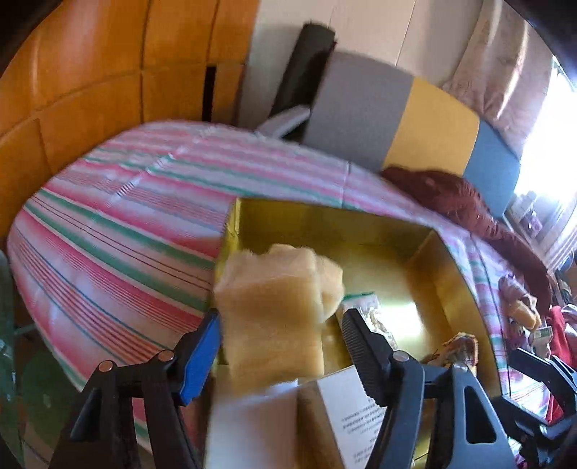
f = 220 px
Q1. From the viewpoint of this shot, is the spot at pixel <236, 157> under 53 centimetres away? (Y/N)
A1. Y

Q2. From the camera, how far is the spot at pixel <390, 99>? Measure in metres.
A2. 0.689 metres

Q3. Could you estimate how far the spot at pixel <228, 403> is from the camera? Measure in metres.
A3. 0.115 metres

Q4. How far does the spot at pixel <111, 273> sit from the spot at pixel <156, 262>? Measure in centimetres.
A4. 5.5 centimetres

